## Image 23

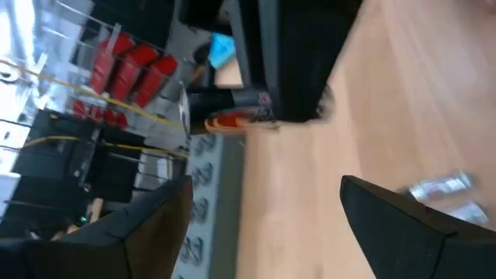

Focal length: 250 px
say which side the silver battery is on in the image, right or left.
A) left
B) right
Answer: B
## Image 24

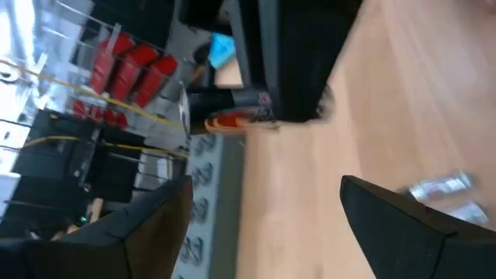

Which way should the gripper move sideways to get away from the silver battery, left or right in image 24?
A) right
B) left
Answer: B
